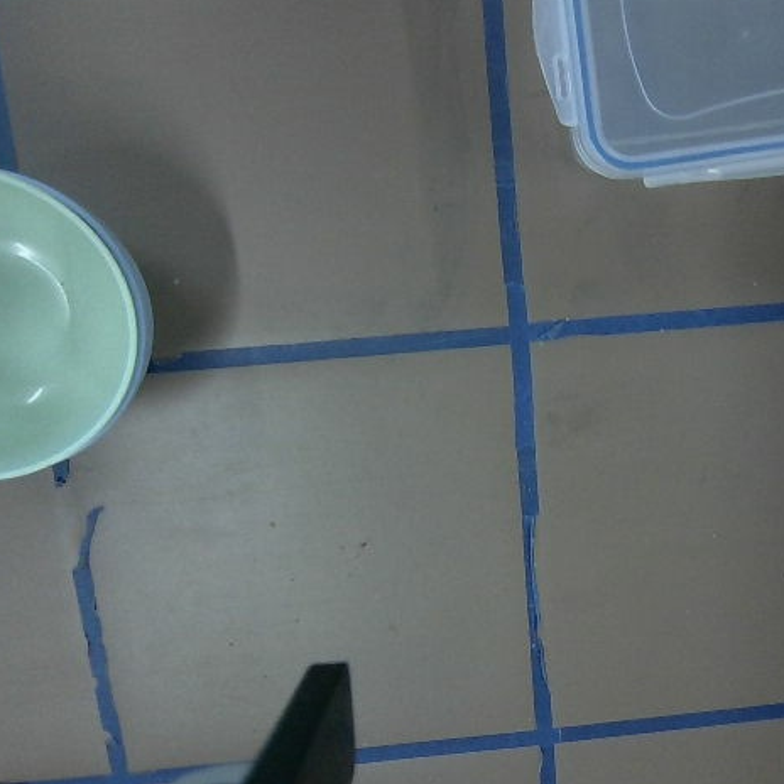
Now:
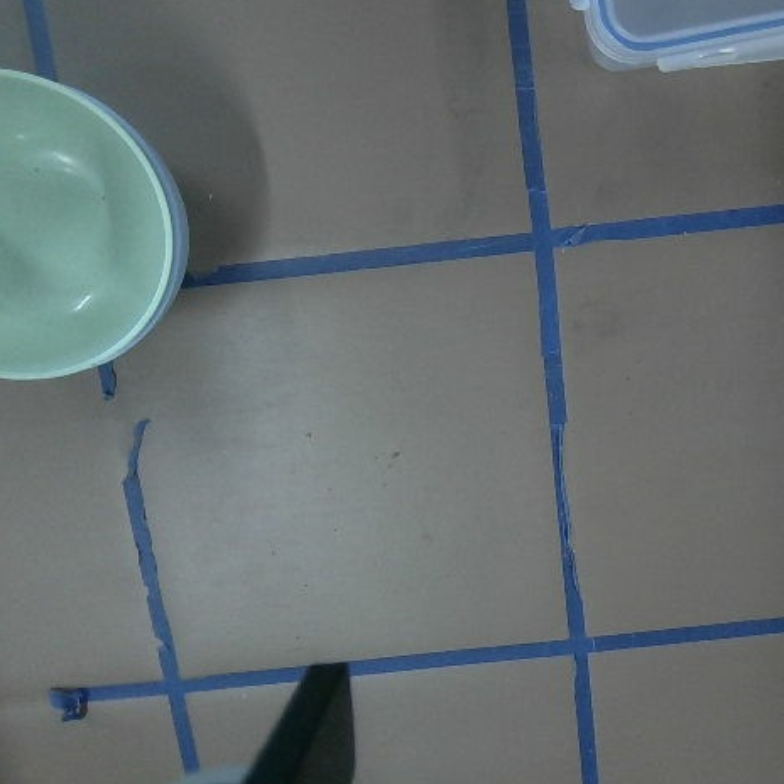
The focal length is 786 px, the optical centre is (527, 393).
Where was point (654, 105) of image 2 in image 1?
[634, 204]
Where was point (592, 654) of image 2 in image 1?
[558, 745]
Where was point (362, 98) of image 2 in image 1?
[338, 187]
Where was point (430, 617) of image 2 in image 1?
[394, 709]
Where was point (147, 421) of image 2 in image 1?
[101, 509]
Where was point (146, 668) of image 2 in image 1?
[92, 762]
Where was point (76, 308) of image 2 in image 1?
[31, 400]
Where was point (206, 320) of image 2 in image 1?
[168, 406]
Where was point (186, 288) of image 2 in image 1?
[147, 375]
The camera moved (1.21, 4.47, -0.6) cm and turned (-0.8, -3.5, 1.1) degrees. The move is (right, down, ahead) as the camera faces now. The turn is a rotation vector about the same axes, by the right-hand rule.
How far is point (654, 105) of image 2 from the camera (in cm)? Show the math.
Match in image 1: (634, 204)
Lens distortion: small
Corrected for the turn = (634, 204) rotated by (0.8, 3.5, -1.1) degrees = (680, 188)
Parallax in y = 188 − 105 = 83 px
Pixels from centre = 188 − 393 = -205 px
Depth = (focal length × move down − pixels from centre × move ahead) ÷ parallax = (786 × 4.47 − (-205) × (-0.6)) ÷ 83 = (3513.42 − 123) ÷ 83 = 3390.42 ÷ 83 = 40.8 cm
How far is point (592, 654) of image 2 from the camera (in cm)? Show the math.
Match in image 1: (558, 745)
Lens distortion: small
Corrected for the turn = (558, 745) rotated by (0.8, 3.5, -1.1) degrees = (613, 732)
Parallax in y = 732 − 654 = 78 px
Pixels from centre = 732 − 393 = 339 px
Depth = (focal length × move down − pixels from centre × move ahead) ÷ parallax = (786 × 4.47 − 339 × (-0.6)) ÷ 78 = (3513.42 − (-203.4)) ÷ 78 = 3716.82 ÷ 78 = 47.7 cm
